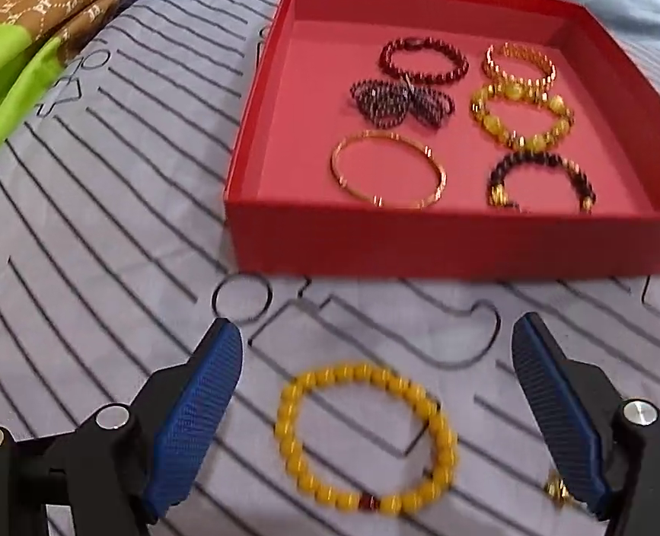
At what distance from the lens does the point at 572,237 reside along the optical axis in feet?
0.571

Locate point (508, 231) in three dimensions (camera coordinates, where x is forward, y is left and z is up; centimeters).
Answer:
(17.1, -6.9, 1.3)

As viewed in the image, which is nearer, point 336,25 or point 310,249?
point 310,249

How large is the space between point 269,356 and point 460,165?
14.6 cm

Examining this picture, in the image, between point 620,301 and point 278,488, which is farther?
point 620,301

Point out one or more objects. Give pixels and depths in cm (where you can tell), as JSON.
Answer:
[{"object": "striped lilac bedsheet", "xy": [69, 311], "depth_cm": 18.6}, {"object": "red tray", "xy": [473, 247], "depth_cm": 18.0}, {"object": "yellow beaded bracelet", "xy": [366, 448]}]

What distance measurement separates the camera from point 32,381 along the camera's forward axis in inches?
6.52

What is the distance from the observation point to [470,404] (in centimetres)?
17.5

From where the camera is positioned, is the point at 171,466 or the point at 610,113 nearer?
the point at 171,466

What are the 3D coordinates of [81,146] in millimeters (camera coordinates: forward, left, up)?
(242, 148, 65)

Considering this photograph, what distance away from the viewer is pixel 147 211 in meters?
0.220

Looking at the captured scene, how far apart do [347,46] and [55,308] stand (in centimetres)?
25.8

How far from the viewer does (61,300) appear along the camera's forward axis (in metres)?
0.188

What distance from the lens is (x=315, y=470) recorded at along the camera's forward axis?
0.523 ft

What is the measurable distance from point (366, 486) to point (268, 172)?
0.513ft

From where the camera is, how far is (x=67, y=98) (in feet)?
0.886

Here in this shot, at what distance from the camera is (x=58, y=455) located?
7.4 centimetres

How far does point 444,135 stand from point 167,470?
0.237m
